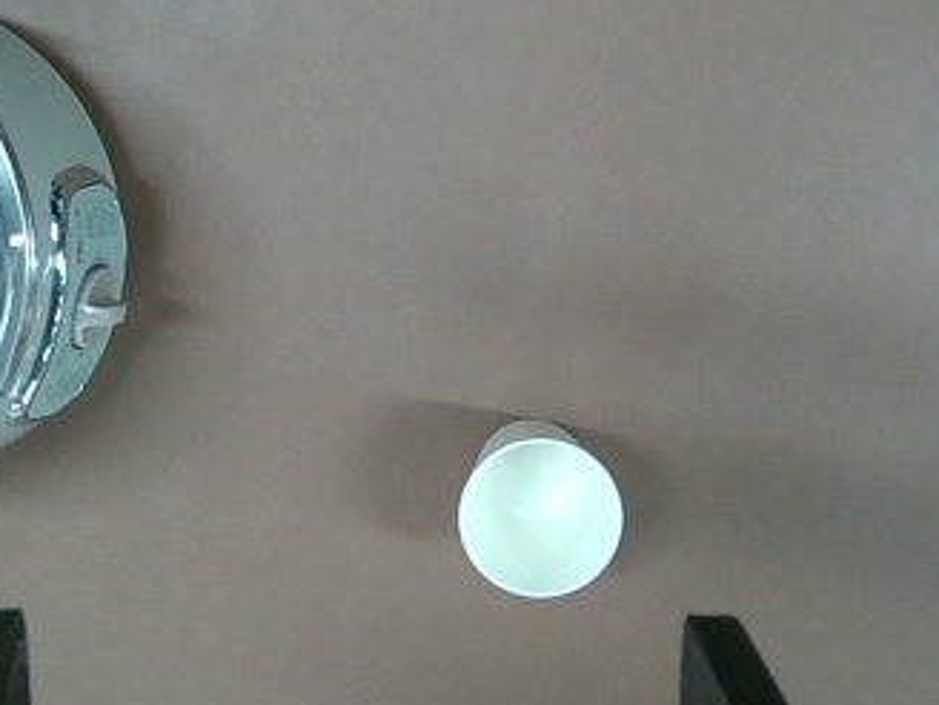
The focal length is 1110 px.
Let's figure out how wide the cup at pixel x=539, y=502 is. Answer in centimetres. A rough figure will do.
Approximately 8 cm
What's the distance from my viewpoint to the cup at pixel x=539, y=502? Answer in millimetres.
Approximately 524 mm
